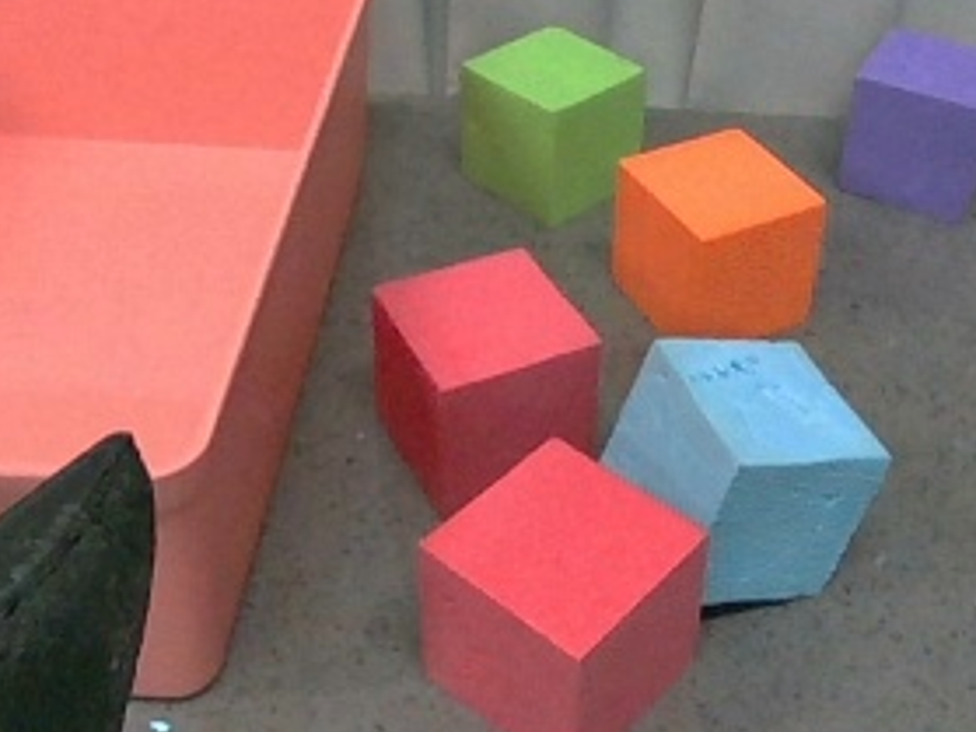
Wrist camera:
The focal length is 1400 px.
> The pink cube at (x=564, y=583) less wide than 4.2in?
yes
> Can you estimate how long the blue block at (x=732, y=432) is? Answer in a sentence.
Lengthwise, the blue block at (x=732, y=432) comes in at around 3.6in.
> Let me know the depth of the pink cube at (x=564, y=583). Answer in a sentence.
Relative to the camera, the pink cube at (x=564, y=583) sits at a depth of 15.0in.
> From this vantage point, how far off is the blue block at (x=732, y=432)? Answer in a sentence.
The distance from the camera to the blue block at (x=732, y=432) is 16.4in.
